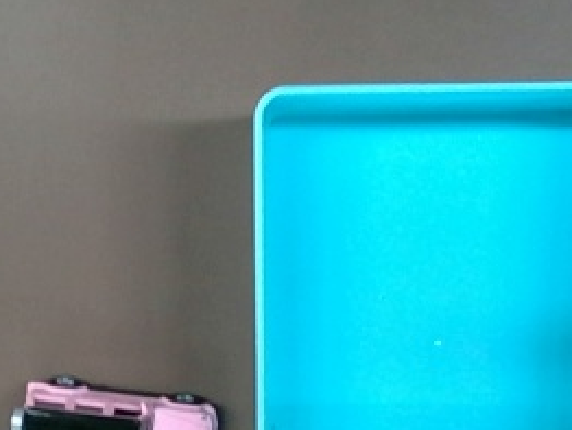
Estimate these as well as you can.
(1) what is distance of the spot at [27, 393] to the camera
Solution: 54.5 cm
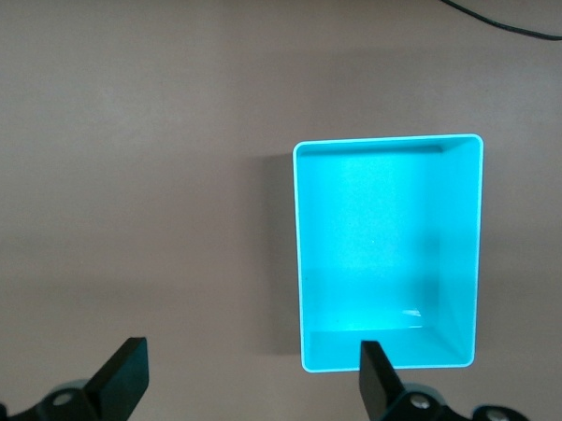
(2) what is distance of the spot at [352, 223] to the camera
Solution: 57.6 cm
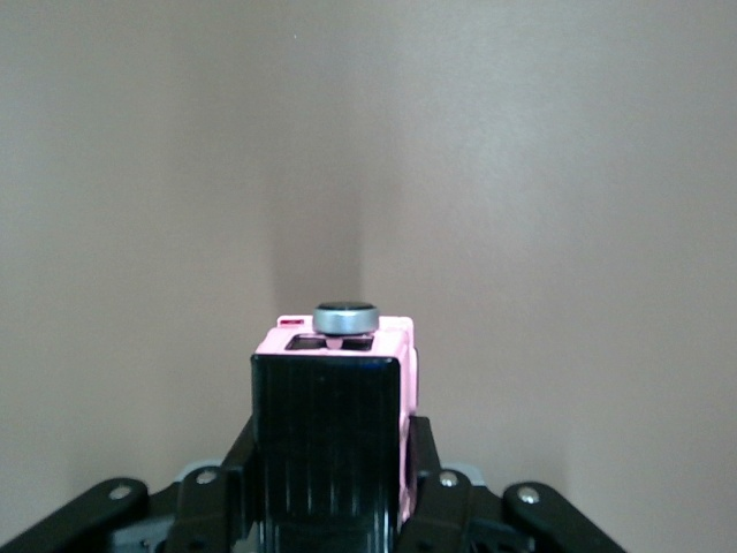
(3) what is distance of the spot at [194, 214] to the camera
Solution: 29.0 cm
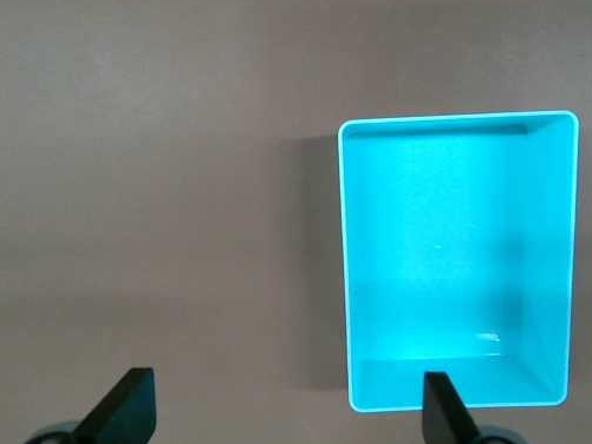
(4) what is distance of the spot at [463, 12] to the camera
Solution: 52.1 cm
